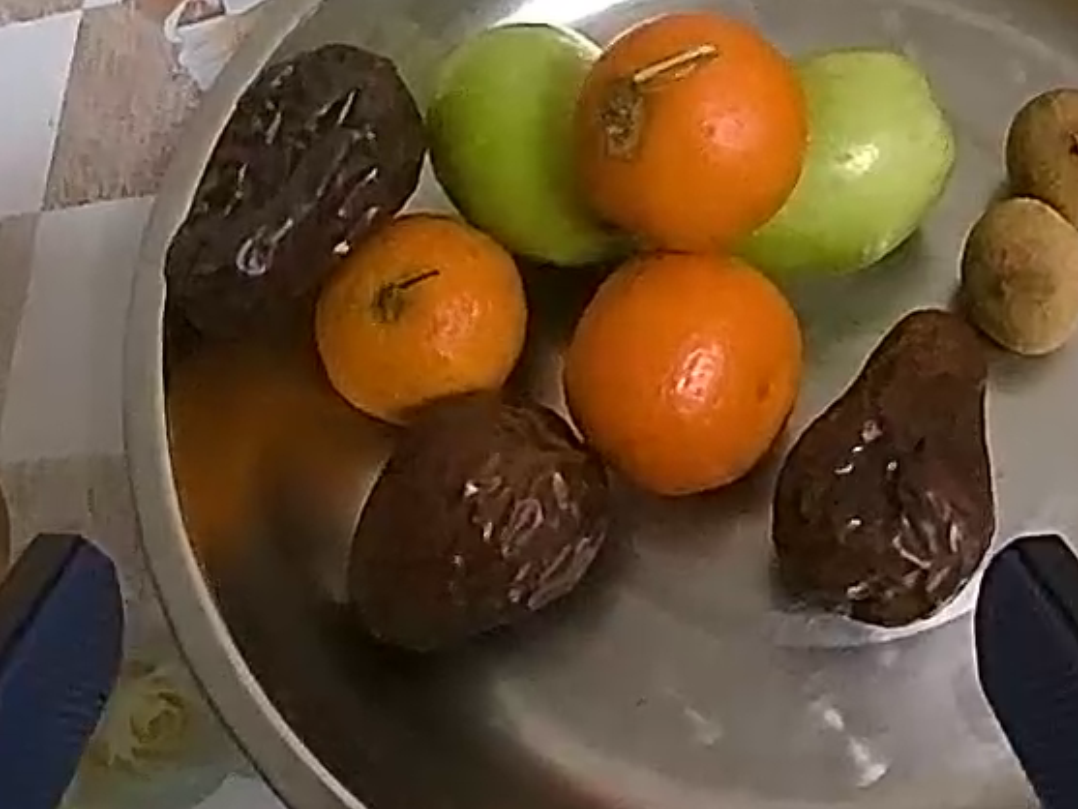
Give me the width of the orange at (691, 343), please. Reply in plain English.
Edge to edge, the orange at (691, 343) spans 3.7 cm.
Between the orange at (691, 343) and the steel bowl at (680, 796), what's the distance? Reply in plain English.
The orange at (691, 343) and the steel bowl at (680, 796) sit about 7.3 cm from each other.
